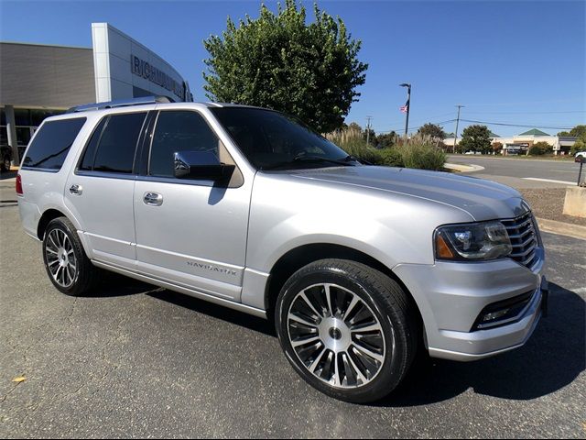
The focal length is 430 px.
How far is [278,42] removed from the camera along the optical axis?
1274cm

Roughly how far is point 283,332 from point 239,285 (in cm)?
44

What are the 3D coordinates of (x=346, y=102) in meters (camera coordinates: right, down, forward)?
(1.71, -3.76, 13.81)

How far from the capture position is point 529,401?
8.61 feet

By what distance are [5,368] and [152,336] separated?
971 mm

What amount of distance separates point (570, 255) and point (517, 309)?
14.3 ft

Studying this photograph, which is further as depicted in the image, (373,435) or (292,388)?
(292,388)

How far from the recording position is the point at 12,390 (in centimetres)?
269

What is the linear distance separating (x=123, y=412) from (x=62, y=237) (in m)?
2.37

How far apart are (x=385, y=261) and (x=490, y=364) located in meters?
1.41

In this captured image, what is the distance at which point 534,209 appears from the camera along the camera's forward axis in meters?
9.30

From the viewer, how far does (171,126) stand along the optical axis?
349 cm

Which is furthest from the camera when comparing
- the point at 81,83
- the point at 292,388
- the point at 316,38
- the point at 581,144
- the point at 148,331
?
the point at 581,144

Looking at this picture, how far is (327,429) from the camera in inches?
92.1

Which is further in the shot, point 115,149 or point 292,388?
point 115,149

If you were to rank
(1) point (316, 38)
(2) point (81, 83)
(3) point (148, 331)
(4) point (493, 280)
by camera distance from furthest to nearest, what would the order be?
(2) point (81, 83)
(1) point (316, 38)
(3) point (148, 331)
(4) point (493, 280)

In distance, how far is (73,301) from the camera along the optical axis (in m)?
4.17

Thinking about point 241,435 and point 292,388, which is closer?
point 241,435

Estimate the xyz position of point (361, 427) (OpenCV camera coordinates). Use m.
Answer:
(0.37, 1.13, 2.36)

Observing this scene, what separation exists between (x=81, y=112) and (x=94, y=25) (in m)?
18.7

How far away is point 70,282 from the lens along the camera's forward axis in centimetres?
421

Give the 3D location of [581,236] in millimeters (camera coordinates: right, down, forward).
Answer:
(4812, 267, 7207)

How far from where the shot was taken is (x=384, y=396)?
8.09 ft
